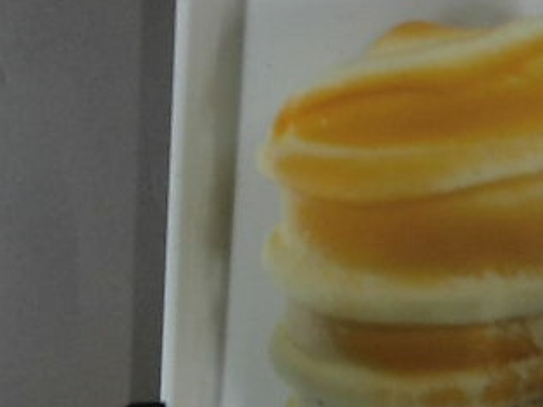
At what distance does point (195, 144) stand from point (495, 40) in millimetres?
68

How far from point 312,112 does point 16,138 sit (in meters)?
0.076

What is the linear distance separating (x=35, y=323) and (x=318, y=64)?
9.1 centimetres

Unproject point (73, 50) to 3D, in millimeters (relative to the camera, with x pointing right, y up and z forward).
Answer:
(-42, 32, 169)

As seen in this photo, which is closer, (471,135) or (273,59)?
(471,135)

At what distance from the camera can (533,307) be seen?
0.423 feet

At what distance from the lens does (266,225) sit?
0.569 feet

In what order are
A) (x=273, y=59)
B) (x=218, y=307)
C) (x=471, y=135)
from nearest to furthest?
1. (x=471, y=135)
2. (x=273, y=59)
3. (x=218, y=307)

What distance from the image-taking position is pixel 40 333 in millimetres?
194

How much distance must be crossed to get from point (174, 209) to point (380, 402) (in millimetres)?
63

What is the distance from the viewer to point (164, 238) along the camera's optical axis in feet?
0.593

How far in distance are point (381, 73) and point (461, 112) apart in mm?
15

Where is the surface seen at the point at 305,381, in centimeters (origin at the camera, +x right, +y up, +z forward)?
(0.6, -3.1, 14.3)

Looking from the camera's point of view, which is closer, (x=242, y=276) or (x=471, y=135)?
(x=471, y=135)

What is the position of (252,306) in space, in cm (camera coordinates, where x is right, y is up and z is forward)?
(-0.4, -2.3, 18.1)

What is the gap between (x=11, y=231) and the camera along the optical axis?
0.611 feet

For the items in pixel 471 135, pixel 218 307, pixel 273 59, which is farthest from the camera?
pixel 218 307

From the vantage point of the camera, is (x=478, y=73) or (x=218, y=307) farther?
(x=218, y=307)

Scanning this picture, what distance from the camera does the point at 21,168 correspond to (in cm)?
18.0

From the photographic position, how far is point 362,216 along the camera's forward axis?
0.430ft

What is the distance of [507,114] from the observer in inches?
4.98

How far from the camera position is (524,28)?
0.130 metres
